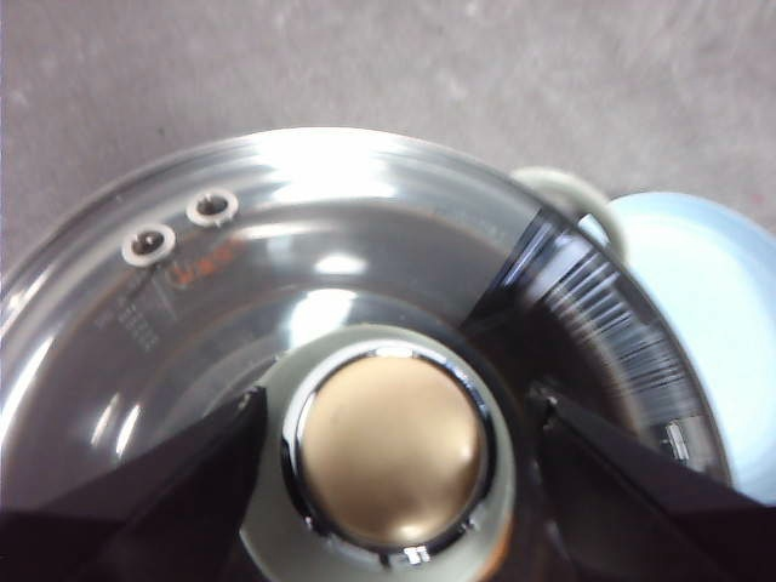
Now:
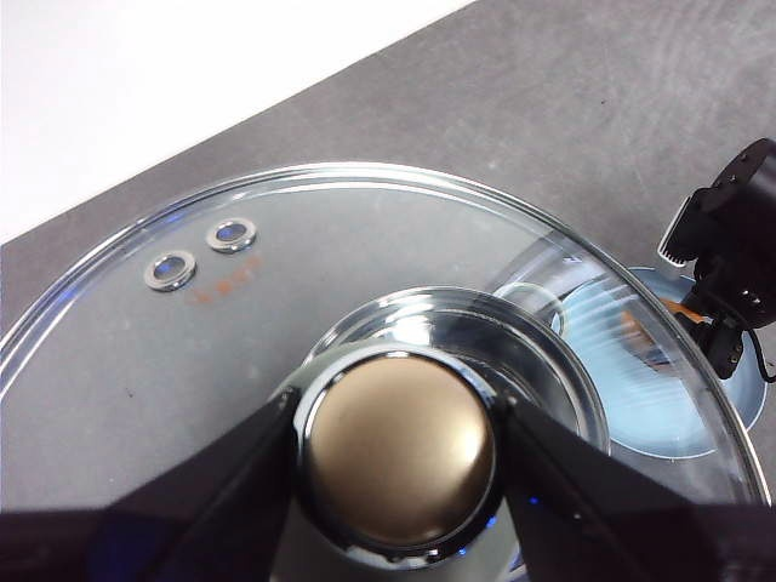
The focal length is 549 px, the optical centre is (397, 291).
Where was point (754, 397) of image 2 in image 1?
out of view
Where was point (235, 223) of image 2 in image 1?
moved
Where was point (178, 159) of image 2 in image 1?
out of view
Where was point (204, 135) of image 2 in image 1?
out of view
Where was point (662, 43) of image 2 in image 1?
out of view
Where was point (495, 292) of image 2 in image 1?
out of view
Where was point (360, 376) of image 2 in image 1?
moved
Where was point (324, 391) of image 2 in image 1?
moved
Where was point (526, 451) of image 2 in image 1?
on the gripper
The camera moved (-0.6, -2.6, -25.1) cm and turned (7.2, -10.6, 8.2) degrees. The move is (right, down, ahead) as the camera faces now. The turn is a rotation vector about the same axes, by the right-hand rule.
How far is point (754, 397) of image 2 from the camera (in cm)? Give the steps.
In image 1: out of view, so can't triangulate
Estimated depth ≈ 53.1 cm
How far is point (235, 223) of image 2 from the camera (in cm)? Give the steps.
In image 1: it moved, so can't triangulate
Estimated depth ≈ 18.8 cm
